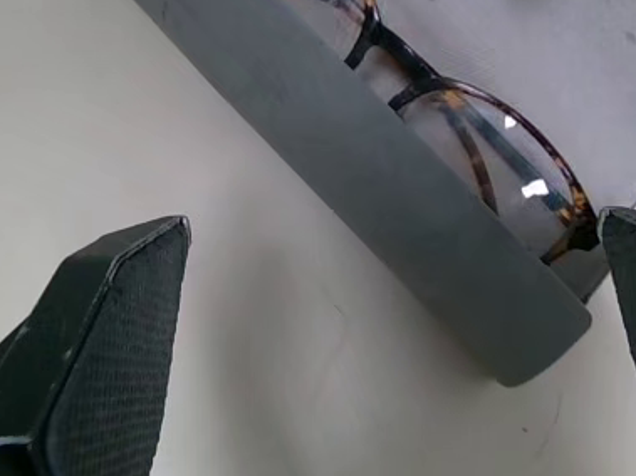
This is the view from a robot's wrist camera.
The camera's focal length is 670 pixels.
the point at x=450, y=317 or the point at x=96, y=456 farther away:
The point at x=450, y=317.
point-to-point distance the point at x=307, y=66–the point at x=96, y=456:
10.1 centimeters.
the point at x=505, y=429 distance from lens:
16.0 centimeters.
the point at x=559, y=300 depth estimate:
13.6 centimeters.
camera depth of the point at x=94, y=265:
7.6 centimeters.
depth order the point at x=307, y=66 vs the point at x=428, y=96 - farther:
The point at x=428, y=96.
